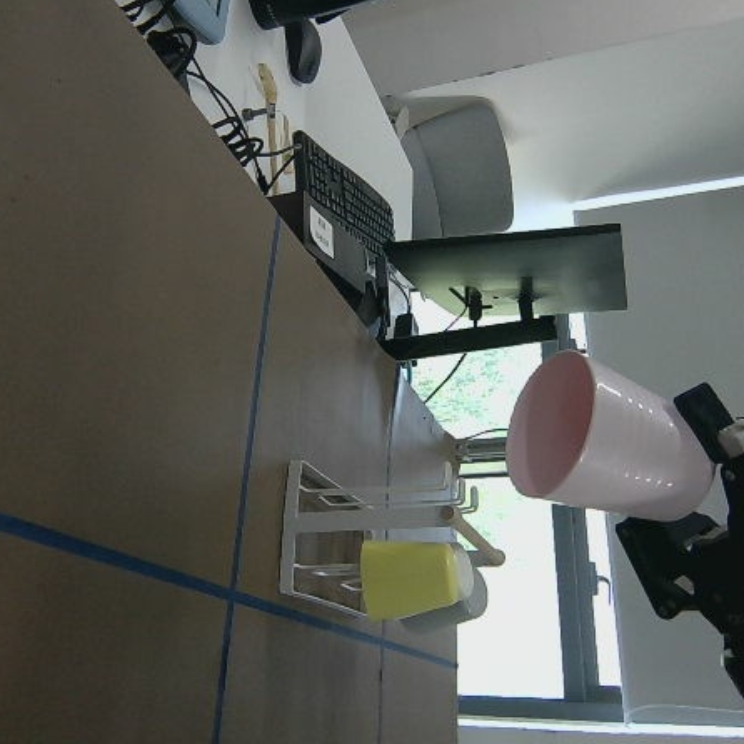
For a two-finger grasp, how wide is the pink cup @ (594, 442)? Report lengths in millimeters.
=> Around 75 mm.
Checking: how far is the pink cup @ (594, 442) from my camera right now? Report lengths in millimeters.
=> Around 414 mm.
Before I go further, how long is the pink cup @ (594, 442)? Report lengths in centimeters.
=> Around 11.5 cm.
